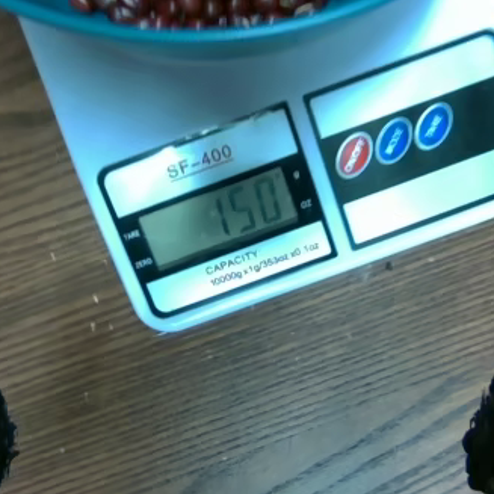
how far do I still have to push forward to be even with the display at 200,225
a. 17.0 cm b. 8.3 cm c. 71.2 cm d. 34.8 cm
b
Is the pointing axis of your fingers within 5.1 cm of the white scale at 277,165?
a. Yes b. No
a
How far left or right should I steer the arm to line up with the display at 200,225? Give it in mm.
Left by 17 mm.
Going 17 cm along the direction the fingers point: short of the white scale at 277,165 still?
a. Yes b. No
b
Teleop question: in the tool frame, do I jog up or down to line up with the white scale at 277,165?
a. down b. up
b
